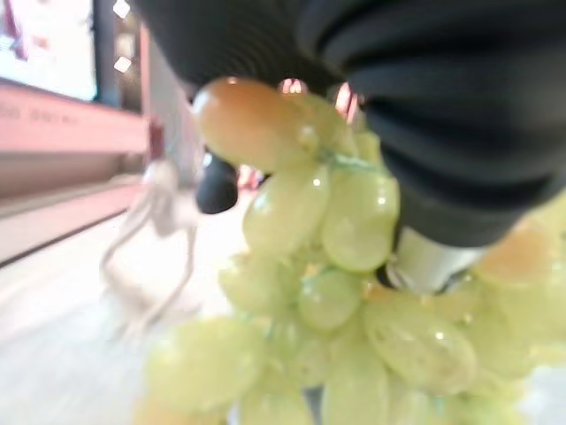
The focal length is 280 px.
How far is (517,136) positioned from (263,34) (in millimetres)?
55

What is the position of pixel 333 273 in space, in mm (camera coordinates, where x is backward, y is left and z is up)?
(-102, -16, -17)

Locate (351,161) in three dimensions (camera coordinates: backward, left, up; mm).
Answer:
(-95, -21, 23)

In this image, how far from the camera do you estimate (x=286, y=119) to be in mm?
80

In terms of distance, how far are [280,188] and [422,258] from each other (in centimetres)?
4.7

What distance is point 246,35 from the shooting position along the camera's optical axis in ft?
0.206

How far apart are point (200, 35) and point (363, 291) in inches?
3.62

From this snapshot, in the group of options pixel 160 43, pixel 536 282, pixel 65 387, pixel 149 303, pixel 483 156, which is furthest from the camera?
pixel 149 303

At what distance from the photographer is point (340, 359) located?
10.0 centimetres

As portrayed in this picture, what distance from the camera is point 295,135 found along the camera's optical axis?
0.082 metres

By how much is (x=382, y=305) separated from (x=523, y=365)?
0.177 ft

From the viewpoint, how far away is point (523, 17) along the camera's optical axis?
0.036m

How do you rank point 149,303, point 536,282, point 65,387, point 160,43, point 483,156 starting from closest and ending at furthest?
point 483,156, point 160,43, point 536,282, point 65,387, point 149,303

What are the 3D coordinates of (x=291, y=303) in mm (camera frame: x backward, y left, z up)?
(-108, 0, -30)

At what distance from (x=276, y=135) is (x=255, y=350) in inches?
2.91

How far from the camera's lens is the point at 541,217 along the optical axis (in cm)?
8.8

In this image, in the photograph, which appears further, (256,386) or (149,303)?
(149,303)

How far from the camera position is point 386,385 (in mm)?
95

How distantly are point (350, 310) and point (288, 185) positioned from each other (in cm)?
5.1

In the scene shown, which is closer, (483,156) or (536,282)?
(483,156)

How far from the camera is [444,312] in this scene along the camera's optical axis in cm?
9.9

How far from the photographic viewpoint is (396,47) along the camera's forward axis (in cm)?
4.4

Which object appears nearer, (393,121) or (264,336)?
(393,121)
